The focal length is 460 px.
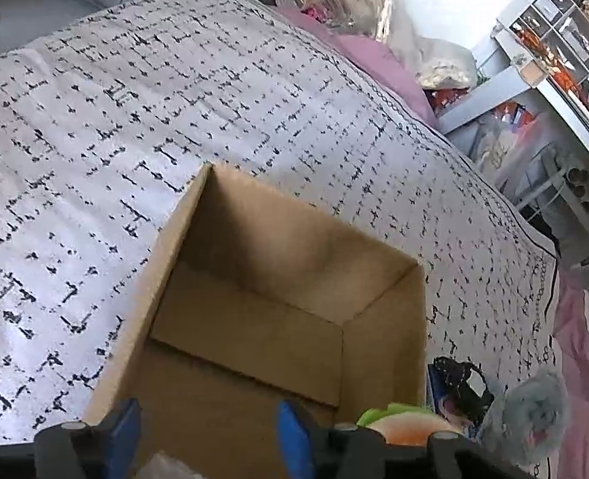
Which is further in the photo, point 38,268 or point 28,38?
point 28,38

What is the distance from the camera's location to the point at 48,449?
0.07m

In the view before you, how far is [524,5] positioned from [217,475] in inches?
41.80

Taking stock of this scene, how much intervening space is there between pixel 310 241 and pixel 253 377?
9.5 cm

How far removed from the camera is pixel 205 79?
1.557ft

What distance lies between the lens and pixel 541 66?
2.164 feet

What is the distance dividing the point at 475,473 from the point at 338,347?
25.5 cm

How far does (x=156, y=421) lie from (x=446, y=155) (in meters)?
0.61

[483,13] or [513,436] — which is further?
[483,13]

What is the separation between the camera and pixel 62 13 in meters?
1.19

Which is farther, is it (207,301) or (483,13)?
(483,13)

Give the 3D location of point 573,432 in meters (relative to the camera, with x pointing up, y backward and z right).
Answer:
(-0.238, -0.496, 0.392)

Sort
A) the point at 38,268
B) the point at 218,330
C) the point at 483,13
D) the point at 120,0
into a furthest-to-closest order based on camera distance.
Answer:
the point at 120,0
the point at 483,13
the point at 218,330
the point at 38,268

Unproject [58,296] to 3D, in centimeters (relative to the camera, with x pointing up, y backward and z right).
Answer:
(-3.3, -25.4, -14.5)

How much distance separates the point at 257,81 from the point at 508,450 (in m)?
0.48

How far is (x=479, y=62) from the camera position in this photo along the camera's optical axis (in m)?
1.05

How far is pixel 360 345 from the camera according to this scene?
0.31 metres

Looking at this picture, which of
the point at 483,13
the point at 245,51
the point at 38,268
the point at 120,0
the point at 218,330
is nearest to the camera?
the point at 38,268

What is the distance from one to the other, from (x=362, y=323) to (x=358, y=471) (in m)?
0.25

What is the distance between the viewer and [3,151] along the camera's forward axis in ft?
0.93

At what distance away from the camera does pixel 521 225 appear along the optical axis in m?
0.74

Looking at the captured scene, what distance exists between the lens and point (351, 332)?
33.2cm

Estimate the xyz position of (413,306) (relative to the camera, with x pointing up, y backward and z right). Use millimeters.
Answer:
(-39, -275, 74)
